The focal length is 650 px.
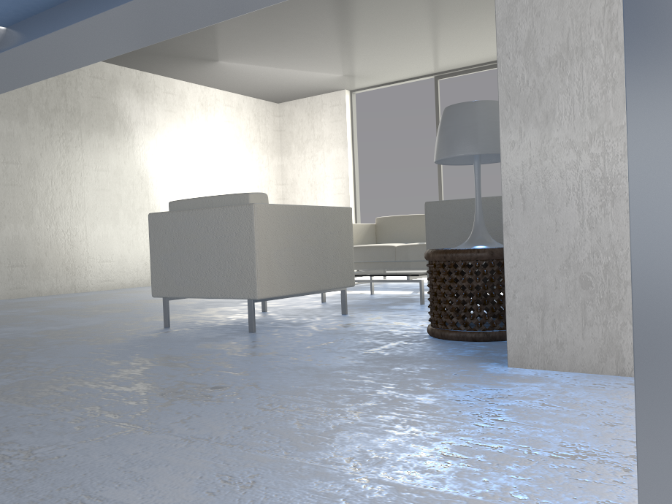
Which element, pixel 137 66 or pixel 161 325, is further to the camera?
pixel 137 66

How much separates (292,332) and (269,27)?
417 cm

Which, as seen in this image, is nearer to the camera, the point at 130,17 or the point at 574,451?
the point at 130,17

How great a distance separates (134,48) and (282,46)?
6075 millimetres

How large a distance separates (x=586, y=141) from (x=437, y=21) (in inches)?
192

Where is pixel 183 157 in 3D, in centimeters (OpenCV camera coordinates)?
(-188, -117, 801)

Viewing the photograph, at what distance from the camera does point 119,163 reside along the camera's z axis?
23.8 ft

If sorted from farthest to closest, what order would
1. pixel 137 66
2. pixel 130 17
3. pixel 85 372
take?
pixel 137 66
pixel 85 372
pixel 130 17

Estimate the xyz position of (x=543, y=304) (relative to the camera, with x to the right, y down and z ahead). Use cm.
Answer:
(60, 15, 188)

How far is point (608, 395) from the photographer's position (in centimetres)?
156

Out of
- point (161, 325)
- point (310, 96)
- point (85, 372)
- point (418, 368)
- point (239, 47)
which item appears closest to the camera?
point (418, 368)

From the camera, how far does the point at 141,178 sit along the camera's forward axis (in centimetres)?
748

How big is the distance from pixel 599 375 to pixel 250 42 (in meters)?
5.71

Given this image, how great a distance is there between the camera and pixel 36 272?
6403mm

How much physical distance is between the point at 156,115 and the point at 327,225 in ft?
16.4

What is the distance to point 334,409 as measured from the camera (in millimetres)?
1526

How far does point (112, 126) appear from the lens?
7.18 metres

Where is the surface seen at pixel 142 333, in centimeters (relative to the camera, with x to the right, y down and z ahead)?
(-93, 39, 312)

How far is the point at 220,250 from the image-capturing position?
3.05m

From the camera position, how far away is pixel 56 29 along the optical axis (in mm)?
949

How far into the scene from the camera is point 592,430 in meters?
1.28

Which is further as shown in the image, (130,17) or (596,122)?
(596,122)

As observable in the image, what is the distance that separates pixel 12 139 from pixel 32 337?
3846 mm
